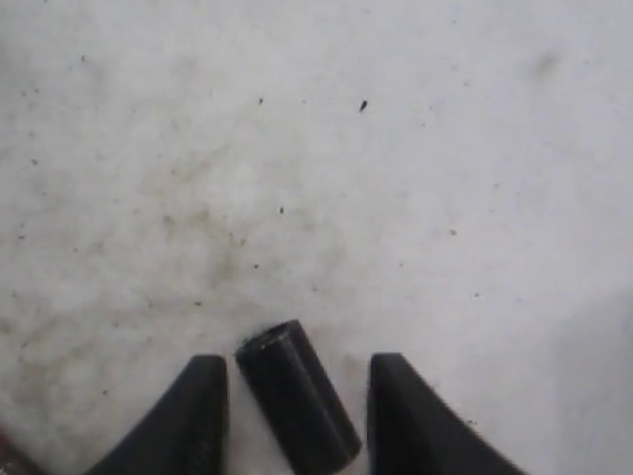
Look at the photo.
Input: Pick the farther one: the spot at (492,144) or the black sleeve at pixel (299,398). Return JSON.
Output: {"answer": "spot at (492,144)"}
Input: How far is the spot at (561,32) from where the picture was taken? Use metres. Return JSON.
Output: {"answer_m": 0.184}
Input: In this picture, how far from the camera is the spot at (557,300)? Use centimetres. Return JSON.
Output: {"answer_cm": 18.0}
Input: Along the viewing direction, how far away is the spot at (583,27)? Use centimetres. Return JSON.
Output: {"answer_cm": 18.6}
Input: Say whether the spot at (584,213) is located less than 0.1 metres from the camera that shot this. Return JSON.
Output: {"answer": false}
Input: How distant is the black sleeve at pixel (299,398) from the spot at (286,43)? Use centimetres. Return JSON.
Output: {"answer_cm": 8.9}
